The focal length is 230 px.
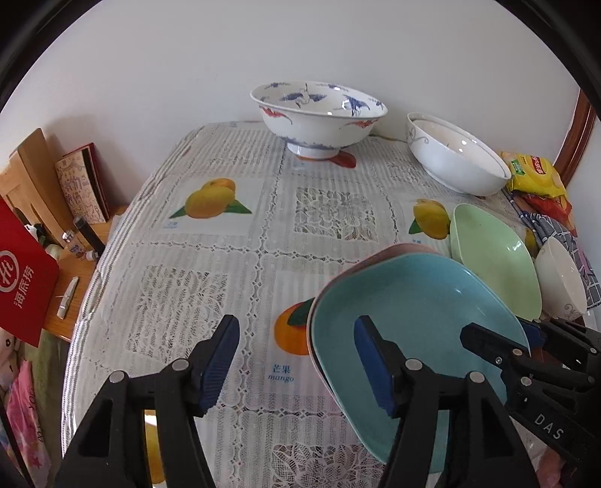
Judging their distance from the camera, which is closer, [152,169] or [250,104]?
[250,104]

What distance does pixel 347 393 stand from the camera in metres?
0.12

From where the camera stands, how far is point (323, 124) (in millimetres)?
208

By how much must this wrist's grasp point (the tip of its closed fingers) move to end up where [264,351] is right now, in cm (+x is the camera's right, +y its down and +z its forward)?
(-2.2, 2.6, 1.6)

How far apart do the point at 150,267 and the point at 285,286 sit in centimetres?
12.3

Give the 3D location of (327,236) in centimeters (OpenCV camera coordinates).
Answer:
(2.8, -2.2, 20.6)

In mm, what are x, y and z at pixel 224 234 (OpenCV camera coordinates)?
(-66, -25, 202)

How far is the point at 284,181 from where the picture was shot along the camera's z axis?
25.1 cm

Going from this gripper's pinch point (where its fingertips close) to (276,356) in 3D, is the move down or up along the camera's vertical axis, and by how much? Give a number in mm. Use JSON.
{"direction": "down", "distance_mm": 29}

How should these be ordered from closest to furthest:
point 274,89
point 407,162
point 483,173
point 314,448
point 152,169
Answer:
1. point 314,448
2. point 483,173
3. point 274,89
4. point 407,162
5. point 152,169

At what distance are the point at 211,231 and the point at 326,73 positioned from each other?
1.076ft

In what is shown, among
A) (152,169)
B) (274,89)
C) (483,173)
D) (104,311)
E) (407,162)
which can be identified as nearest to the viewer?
(104,311)

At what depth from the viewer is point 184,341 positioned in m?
0.14

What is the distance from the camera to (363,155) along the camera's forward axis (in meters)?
0.31

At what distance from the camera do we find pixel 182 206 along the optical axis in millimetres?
222

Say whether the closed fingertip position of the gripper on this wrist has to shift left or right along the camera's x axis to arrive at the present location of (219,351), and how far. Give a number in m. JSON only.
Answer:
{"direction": "left", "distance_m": 0.031}

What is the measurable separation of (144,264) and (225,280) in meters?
0.08

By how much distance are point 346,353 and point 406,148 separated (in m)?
0.37

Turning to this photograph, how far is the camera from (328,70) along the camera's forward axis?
0.29 meters

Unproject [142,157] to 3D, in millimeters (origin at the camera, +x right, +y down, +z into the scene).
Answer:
(-347, -233, 396)

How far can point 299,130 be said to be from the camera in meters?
0.22

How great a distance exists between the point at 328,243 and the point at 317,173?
11.2cm

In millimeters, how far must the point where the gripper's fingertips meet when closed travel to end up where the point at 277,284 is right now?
51

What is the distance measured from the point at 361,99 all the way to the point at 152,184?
1.060ft

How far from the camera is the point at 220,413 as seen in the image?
0.12m

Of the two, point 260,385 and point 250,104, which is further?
point 250,104

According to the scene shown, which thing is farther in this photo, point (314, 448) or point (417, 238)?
point (417, 238)
